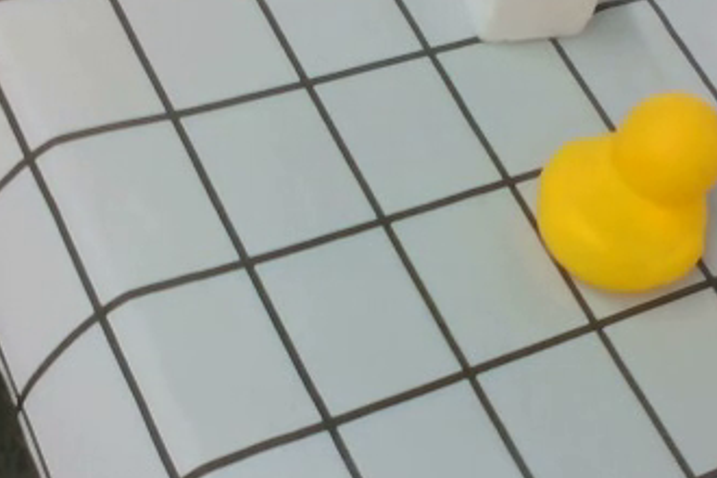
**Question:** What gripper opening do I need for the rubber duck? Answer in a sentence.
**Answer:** It measures about 4.5 cm.

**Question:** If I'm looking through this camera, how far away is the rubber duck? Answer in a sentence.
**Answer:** It's about 35.4 cm away.

